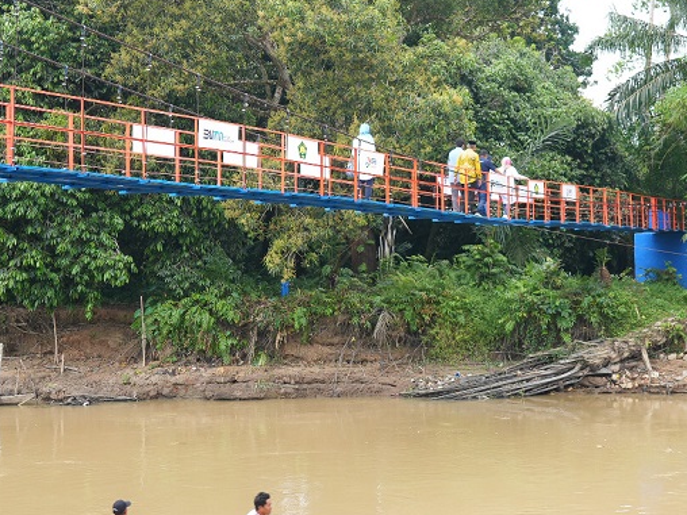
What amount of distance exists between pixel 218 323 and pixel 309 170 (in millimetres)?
3980

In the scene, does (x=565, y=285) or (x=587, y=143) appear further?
(x=587, y=143)

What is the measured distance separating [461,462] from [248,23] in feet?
32.6

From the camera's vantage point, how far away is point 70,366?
20.1 meters

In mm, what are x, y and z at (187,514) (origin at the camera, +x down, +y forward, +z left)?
(2629, 11176, 1586)

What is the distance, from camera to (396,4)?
63.9 feet

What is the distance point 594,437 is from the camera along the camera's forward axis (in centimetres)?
1476

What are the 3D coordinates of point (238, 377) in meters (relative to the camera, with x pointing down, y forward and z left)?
(2.15, 19.37, 1.87)

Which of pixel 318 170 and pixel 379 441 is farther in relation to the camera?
pixel 318 170

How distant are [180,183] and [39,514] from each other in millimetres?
5243

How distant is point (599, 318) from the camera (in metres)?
19.4

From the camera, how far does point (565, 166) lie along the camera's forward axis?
2302 centimetres

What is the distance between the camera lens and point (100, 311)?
824 inches

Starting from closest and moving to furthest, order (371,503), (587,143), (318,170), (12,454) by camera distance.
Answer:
(371,503), (12,454), (318,170), (587,143)

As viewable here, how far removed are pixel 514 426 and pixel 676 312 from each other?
5610mm

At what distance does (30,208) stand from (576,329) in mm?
10093

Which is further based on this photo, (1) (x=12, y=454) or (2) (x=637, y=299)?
(2) (x=637, y=299)

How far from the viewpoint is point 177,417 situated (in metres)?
17.5

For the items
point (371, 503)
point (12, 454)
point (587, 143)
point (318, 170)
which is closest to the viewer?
point (371, 503)

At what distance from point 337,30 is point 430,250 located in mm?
7081

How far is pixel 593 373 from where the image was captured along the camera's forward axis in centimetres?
1880

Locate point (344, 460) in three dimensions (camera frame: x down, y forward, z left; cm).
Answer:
(260, 1379, -2)

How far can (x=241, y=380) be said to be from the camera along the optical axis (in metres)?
19.4
